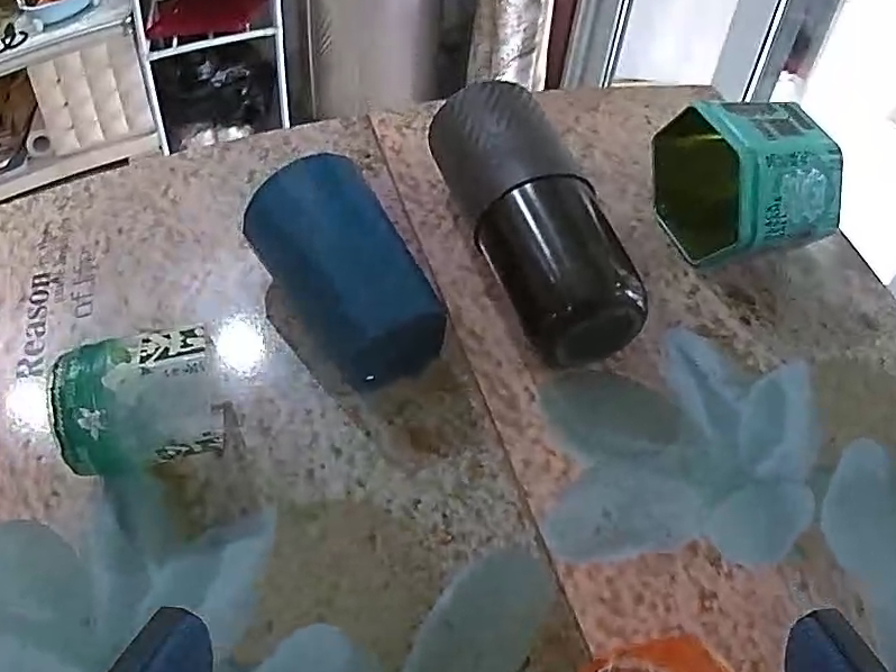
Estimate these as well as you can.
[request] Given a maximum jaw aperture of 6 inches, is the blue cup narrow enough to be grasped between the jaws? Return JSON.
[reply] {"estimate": true}
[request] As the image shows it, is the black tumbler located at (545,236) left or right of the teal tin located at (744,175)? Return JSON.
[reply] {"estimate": "left"}
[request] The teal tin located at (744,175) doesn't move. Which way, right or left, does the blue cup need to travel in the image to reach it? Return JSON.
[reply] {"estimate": "right"}
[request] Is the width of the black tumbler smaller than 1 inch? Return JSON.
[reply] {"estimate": false}
